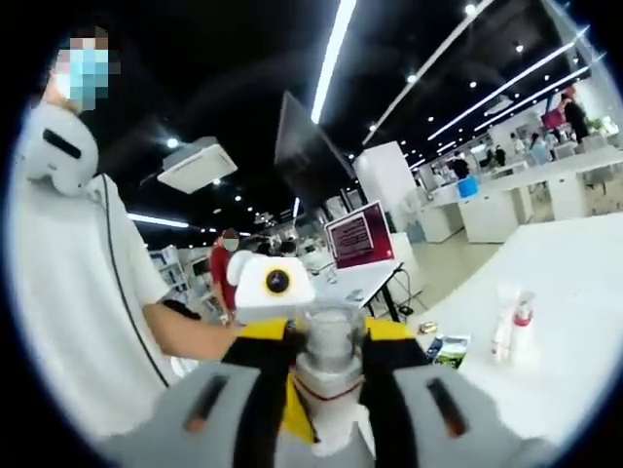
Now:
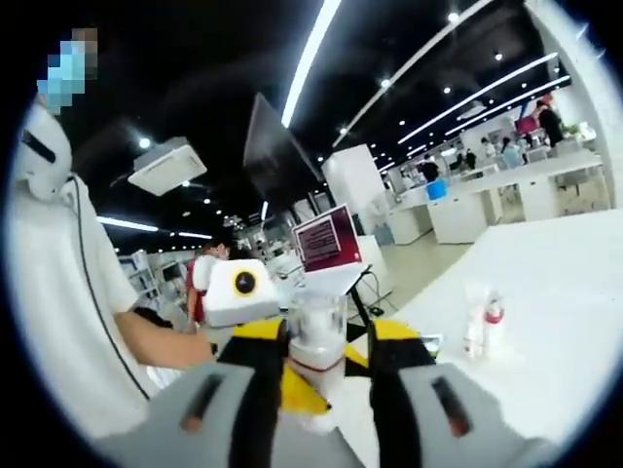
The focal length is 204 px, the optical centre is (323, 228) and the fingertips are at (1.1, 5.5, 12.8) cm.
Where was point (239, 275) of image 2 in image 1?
[272, 273]
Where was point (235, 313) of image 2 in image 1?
[264, 310]
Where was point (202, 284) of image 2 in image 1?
[236, 277]
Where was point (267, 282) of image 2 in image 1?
[300, 279]
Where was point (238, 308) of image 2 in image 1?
[269, 305]
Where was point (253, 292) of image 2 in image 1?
[286, 290]
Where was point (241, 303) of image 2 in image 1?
[272, 301]
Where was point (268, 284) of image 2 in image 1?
[301, 281]
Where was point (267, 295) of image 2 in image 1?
[299, 292]
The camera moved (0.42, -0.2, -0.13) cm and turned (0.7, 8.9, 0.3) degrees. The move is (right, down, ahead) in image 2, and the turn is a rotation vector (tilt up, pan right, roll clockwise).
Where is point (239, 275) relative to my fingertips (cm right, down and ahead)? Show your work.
In image 1: (272, 273)
Lens distortion: small
Without the rotation = (272, 273) rotated by (-0.7, -8.9, -0.3) degrees = (237, 278)
Disparity in y = 278 - 275 = 3 px, too small to triangulate
Estimated depth: about 17.9 cm
Right of the camera: about -8.0 cm
Down from the camera: about 4.5 cm
From the fingertips = (right, down, depth) - fingertips = (-8.0, 4.5, 17.9) - (1.1, 5.5, 12.8) = (-9.1, -1.0, 5.1) cm
If I closed now, would that point be between the fingertips? no
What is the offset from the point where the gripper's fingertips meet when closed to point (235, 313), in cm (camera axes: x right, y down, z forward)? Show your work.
In image 1: (264, 310)
Lens distortion: too large to triangulate
Estimated depth: about 16.6 cm
Right of the camera: about -8.3 cm
Down from the camera: about 8.0 cm
From the fingertips = (right, down, depth) - fingertips = (-8.3, 8.0, 16.6) - (1.1, 5.5, 12.8) = (-9.4, 2.5, 3.8) cm
If I closed now, would that point be between the fingertips? no
